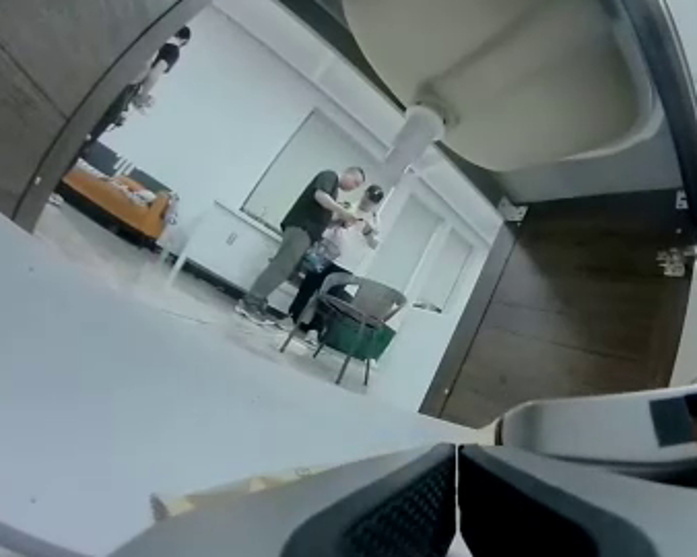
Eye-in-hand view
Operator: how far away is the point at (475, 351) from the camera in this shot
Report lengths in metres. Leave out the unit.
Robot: 0.58
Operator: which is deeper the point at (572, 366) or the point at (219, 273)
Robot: point at (219, 273)
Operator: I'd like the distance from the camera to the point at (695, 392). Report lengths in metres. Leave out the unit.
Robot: 0.06
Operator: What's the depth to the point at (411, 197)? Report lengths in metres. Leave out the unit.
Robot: 4.52
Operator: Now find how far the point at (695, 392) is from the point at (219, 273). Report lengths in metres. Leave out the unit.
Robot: 3.48
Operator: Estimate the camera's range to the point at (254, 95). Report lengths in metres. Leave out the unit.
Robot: 3.62
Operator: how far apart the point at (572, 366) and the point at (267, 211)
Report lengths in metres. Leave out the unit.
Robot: 3.84
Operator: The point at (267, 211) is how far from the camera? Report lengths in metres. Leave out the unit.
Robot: 3.87
